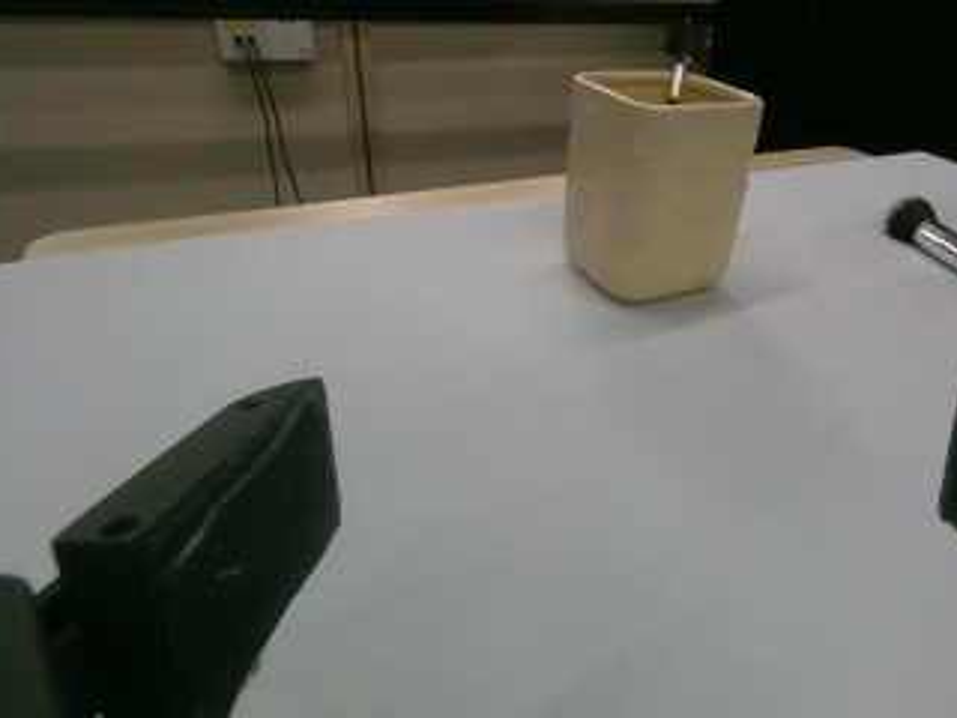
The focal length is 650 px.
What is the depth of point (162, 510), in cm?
6.0
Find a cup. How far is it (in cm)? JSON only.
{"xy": [659, 157], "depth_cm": 31.2}
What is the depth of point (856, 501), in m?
0.248
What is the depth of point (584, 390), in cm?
29.5
